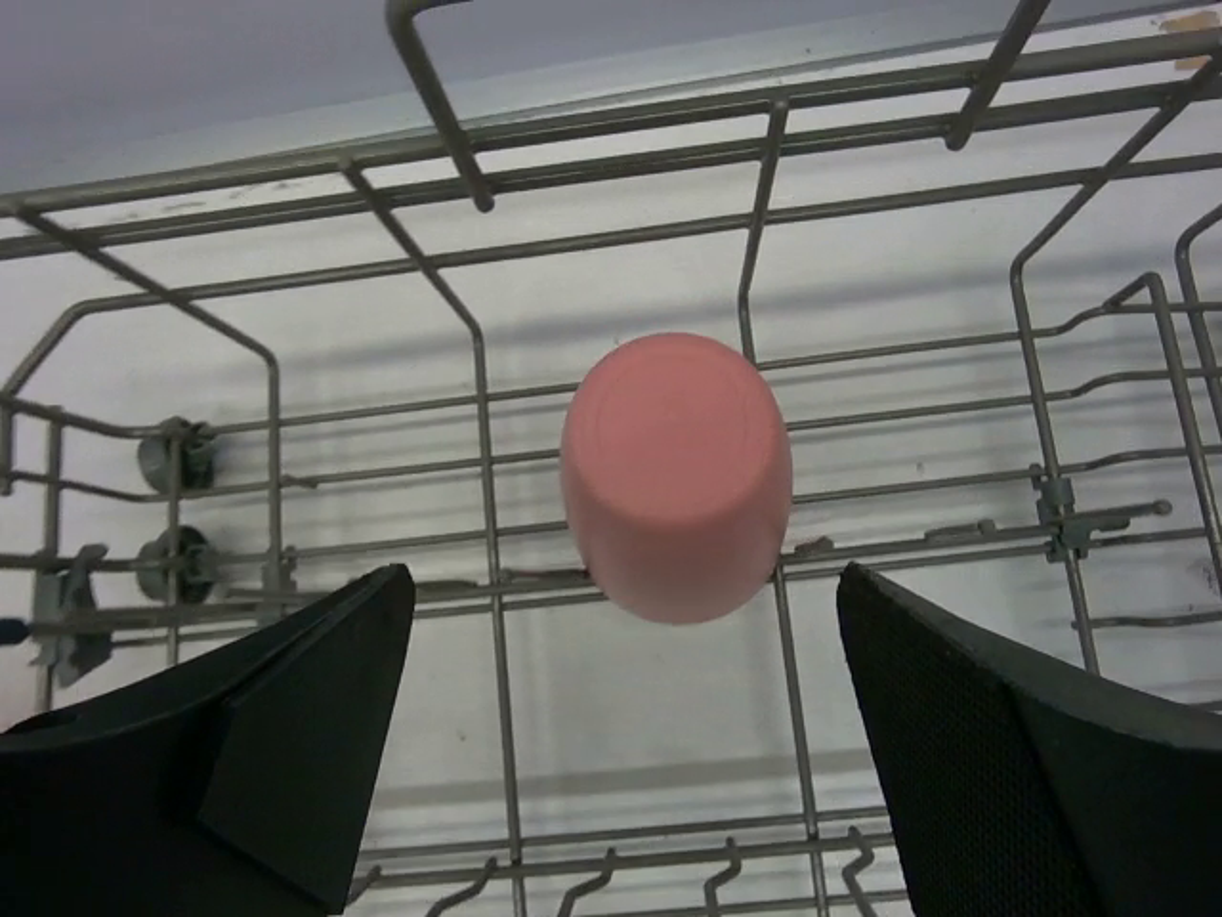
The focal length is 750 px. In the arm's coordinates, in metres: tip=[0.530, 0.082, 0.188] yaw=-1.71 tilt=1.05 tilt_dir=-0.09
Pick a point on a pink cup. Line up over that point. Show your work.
Pink cup: at (676, 467)
Where the gripper would land: (636, 571)
Offset right in the picture ≈ 0.012 m
Offset up in the picture ≈ 0.024 m
Picture right, in the arm's axes = (cos(yaw), sin(yaw)) = (cos(-1.71), sin(-1.71)) = (-0.139, -0.990)
Picture up, in the arm's axes = (-sin(yaw), cos(yaw)) = (0.990, -0.139)
Move = offset right × picture right + offset up × picture up = 0.012 × (-0.139, -0.990) + 0.024 × (0.990, -0.139) = (0.022, -0.015) m
New position = tip + move = (0.530, 0.082) + (0.022, -0.015) = (0.552, 0.067) m
Distance to move = √(0.022² + (-0.015)²) = 0.027 m
Lined up already (within 0.02 m)? 0.027 ≥ 0.02, so no
